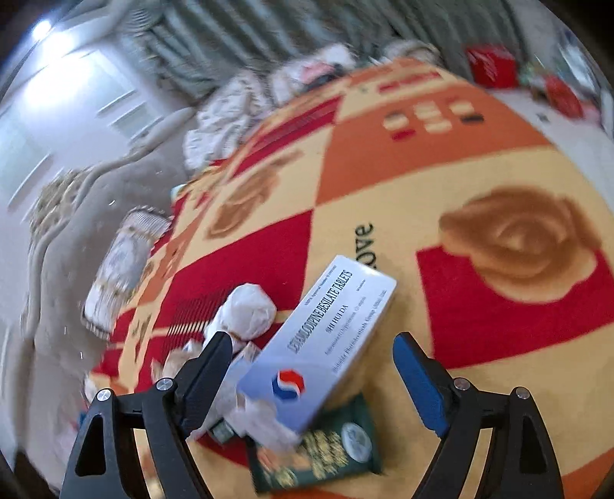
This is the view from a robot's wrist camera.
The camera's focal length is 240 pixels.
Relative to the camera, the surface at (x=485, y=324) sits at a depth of 4.2 inches.
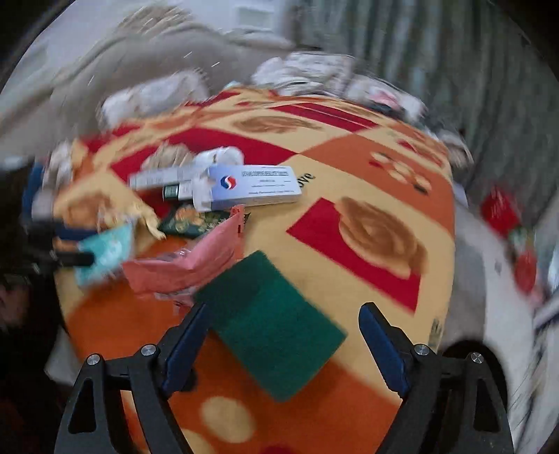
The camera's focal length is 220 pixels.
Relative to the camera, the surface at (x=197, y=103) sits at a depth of 32.3 inches.
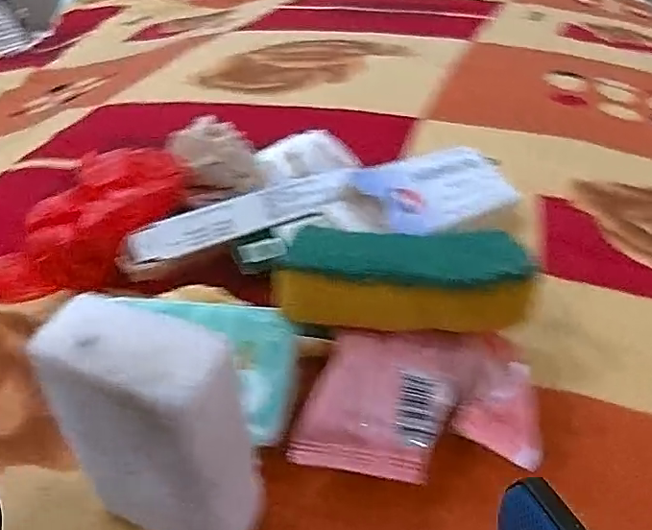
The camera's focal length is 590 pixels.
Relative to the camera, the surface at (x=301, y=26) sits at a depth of 28.7 inches.
